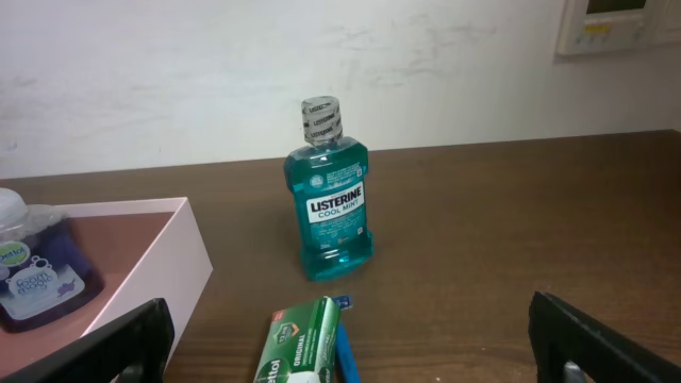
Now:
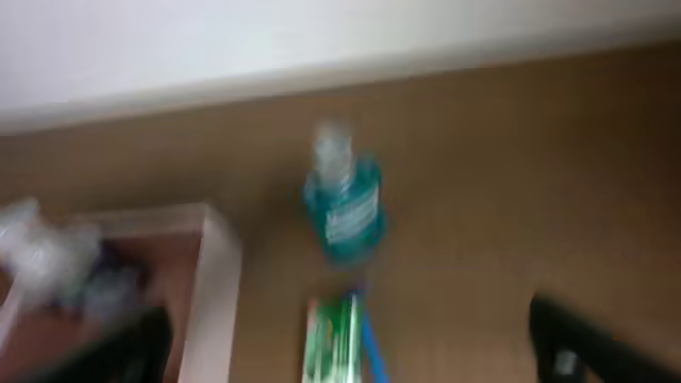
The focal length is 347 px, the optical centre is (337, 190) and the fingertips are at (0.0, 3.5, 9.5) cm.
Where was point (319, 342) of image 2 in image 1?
[280, 340]
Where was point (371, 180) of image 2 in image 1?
[358, 157]
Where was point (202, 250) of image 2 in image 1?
[169, 222]
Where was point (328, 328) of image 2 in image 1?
[293, 331]
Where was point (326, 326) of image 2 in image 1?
[291, 329]
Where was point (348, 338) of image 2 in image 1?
[317, 338]
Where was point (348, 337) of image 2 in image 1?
[317, 337]
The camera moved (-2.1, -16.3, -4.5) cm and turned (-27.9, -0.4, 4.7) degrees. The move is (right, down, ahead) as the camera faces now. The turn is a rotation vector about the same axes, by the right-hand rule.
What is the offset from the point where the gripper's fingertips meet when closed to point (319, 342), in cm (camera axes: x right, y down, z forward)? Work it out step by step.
Match in image 1: (280, 340)
Lens distortion: small
With the camera's turn undone = (280, 340) rotated by (27.9, 0.4, -4.7) degrees = (292, 166)
Shift in y = 166 − 342 = -176 px
Pixels from centre = 166 − 190 = -24 px
Depth = (focal length × move down − pixels from centre × move ahead) / shift = (347 × (-16.3) − (-24) × (-4.5)) / (-176) = (-5656.1 − 108) / (-176) = -5764.1 / (-176) = 32.8 cm
Right of the camera = (x − centre x) × depth / focal length = (319 − 337) × 32.8 / 347 = -1.7 cm
Down from the camera = (y − centre y) × depth / focal length = (342 − 190) × 32.8 / 347 = 14.4 cm
Offset = (right, down, depth) − fingertips = (-1.7, 14.4, 32.8) − (0.0, 3.5, 9.5) = (-1.7, 10.9, 23.3) cm
Would closing now pinch that exact spot? no
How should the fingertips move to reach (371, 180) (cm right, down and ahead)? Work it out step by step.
Match in image 1: (358, 157)
Lens distortion: small
With the camera's turn undone = (358, 157) rotated by (27.9, 0.4, -4.7) degrees = (353, -40)
Shift in y = -40 − 180 = -220 px
Pixels from centre = -40 − 190 = -230 px
Depth = (focal length × move down − pixels from centre × move ahead) / shift = (347 × (-16.3) − (-230) × (-4.5)) / (-220) = (-5656.1 − 1035) / (-220) = -6691.1 / (-220) = 30.4 cm
Right of the camera = (x − centre x) × depth / focal length = (371 − 337) × 30.4 / 347 = 3.0 cm
Down from the camera = (y − centre y) × depth / focal length = (180 − 190) × 30.4 / 347 = -0.9 cm
Offset = (right, down, depth) − fingertips = (3.0, -0.9, 30.4) − (0.0, 3.5, 9.5) = (3.0, -4.4, 20.9) cm
Would closing now pinch that exact spot? no
